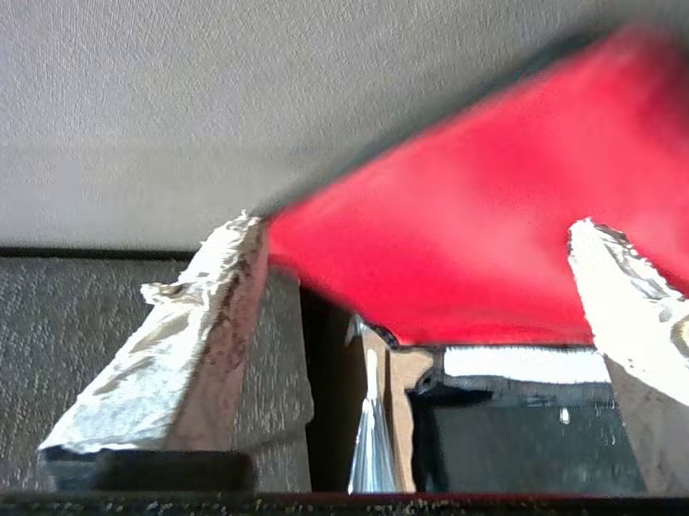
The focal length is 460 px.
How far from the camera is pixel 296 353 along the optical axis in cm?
65.9

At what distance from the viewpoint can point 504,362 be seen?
307 mm

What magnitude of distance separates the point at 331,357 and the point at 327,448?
0.448 feet

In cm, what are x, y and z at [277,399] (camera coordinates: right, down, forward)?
(-8.9, 19.1, 63.0)

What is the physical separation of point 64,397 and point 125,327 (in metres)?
0.09

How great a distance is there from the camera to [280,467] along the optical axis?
64.4cm

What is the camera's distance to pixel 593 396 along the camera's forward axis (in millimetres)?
258

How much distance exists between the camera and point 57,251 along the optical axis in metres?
0.54

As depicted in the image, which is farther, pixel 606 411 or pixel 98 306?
pixel 98 306

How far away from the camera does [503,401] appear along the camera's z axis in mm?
315

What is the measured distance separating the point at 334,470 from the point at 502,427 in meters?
0.44

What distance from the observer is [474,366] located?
329 millimetres

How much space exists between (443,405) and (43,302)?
0.45 meters

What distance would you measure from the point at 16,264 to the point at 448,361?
1.577ft

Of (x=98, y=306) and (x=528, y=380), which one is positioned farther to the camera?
(x=98, y=306)

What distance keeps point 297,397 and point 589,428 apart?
44.5cm

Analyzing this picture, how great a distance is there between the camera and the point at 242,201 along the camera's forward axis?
42.0cm

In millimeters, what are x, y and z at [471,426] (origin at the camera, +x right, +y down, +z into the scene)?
(97, 129, 344)

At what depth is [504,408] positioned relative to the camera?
0.32 m

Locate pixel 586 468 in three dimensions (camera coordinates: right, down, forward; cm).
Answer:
(14.5, 12.6, 26.4)

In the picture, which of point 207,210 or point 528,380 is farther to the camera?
point 207,210
